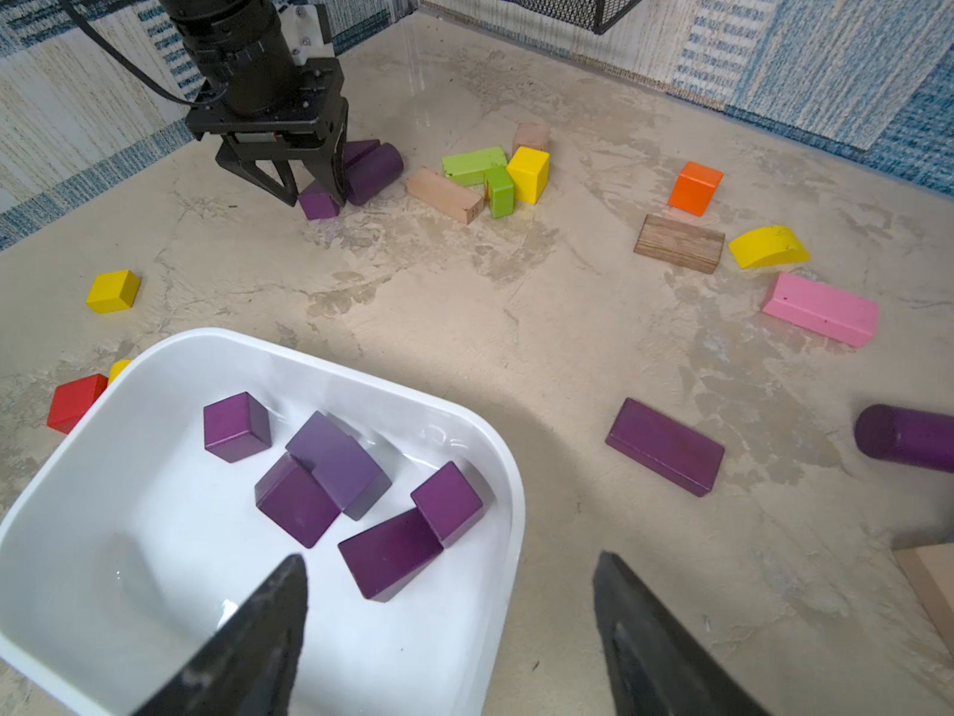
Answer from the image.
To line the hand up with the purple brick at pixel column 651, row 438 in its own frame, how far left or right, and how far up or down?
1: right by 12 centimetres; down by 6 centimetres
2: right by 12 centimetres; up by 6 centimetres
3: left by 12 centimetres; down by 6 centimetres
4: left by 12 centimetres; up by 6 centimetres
1
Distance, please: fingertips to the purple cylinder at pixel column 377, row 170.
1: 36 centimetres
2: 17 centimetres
1
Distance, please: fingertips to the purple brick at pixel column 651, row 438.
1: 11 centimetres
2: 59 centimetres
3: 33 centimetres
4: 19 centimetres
4
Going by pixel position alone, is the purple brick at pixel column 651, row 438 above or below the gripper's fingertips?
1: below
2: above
2
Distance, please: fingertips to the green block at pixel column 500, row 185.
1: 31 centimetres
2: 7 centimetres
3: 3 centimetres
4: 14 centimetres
1
